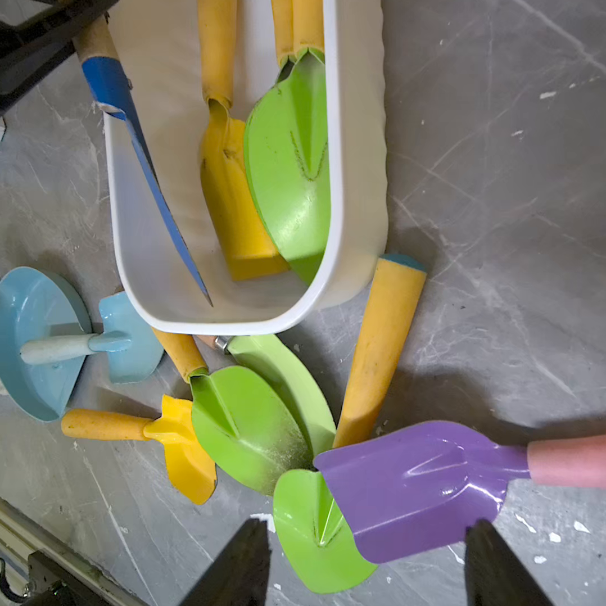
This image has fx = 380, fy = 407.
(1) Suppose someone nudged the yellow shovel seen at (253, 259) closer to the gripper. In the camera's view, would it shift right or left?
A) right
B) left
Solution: A
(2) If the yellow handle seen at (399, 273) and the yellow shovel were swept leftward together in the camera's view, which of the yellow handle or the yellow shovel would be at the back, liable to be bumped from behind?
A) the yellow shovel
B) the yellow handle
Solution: B
